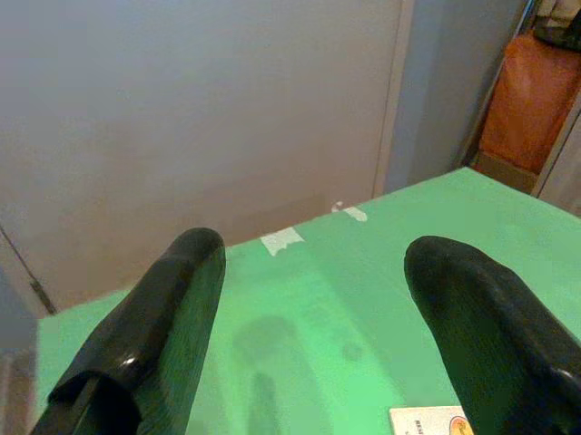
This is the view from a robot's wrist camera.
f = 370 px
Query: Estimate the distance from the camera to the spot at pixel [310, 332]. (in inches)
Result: It's about 13.3in away.
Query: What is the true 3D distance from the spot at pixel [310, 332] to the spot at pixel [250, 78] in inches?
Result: approx 21.9in
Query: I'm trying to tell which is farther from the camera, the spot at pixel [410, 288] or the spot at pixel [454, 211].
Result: The spot at pixel [454, 211].
